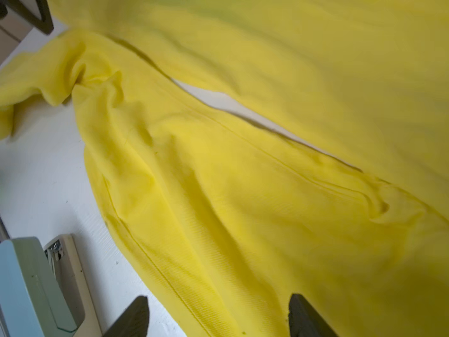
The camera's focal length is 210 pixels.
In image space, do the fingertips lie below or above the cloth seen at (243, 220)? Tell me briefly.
In the photo, the fingertips are below the cloth seen at (243, 220).
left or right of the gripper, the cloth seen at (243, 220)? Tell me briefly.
Right, judging by the image.
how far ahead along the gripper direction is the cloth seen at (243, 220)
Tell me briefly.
Around 11 centimetres to go.
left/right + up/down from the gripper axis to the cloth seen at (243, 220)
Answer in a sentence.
It's 3 centimetres to the right and 3 centimetres down.
